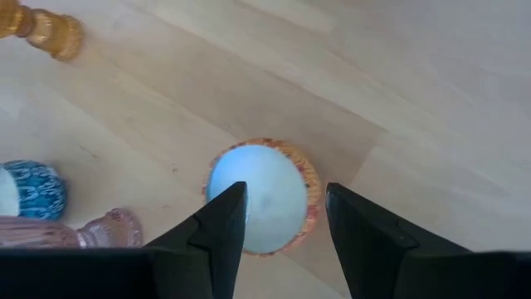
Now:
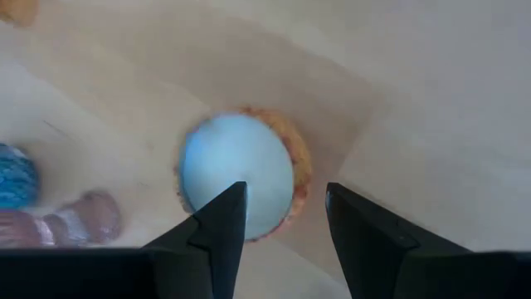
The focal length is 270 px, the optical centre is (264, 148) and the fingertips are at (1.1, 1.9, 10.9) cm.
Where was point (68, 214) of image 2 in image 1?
[95, 229]
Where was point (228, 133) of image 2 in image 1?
[254, 161]
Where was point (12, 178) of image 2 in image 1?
[45, 194]
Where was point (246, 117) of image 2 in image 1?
[267, 147]
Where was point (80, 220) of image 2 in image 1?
[106, 234]
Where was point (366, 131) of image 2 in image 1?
[367, 162]
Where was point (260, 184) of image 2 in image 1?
[278, 204]
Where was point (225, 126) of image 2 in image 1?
[248, 154]
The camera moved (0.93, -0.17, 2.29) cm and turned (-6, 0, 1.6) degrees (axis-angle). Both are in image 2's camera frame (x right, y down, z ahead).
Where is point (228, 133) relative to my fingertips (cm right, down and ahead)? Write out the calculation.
Match in image 1: (254, 161)
Lens distortion: small
With the camera's turn undone = (254, 161) rotated by (6, 0, -1.6) degrees = (254, 133)
Shift in x = 254 − 228 = 26 px
Pixels from centre = 254 − 264 = -10 px
Depth = (focal length × move right − pixels from centre × move ahead) ÷ shift = (270 × 0.93 − (-10) × 2.29) ÷ 26 = (251.1 − (-22.9)) ÷ 26 = 274 ÷ 26 = 10.5 cm
Right of the camera = (x − centre x) × depth ÷ focal length = (228 − 264) × 10.5 ÷ 270 = -1.4 cm
Down from the camera = (y − centre y) × depth ÷ focal length = (133 − 148) × 10.5 ÷ 270 = -0.6 cm
Offset = (right, down, depth) − fingertips = (-1.4, -0.6, 10.5) − (1.1, 1.9, 10.9) = (-2.5, -2.5, -0.4) cm
Would the fingertips close on that exact spot? no
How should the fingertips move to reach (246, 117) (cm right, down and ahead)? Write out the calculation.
Match in image 1: (267, 147)
Lens distortion: small
With the camera's turn undone = (267, 147) rotated by (6, 0, -1.6) degrees = (267, 119)
Shift in x = 267 − 246 = 21 px
Pixels from centre = 267 − 264 = 3 px
Depth = (focal length × move right − pixels from centre × move ahead) ÷ shift = (270 × 0.93 − 3 × 2.29) ÷ 21 = (251.1 − 6.87) ÷ 21 = 244.23 ÷ 21 = 11.6 cm
Right of the camera = (x − centre x) × depth ÷ focal length = (246 − 264) × 11.6 ÷ 270 = -0.8 cm
Down from the camera = (y − centre y) × depth ÷ focal length = (117 − 148) × 11.6 ÷ 270 = -1.3 cm
Offset = (right, down, depth) − fingertips = (-0.8, -1.3, 11.6) − (1.1, 1.9, 10.9) = (-1.9, -3.2, 0.7) cm
Would the fingertips close on that exact spot? no
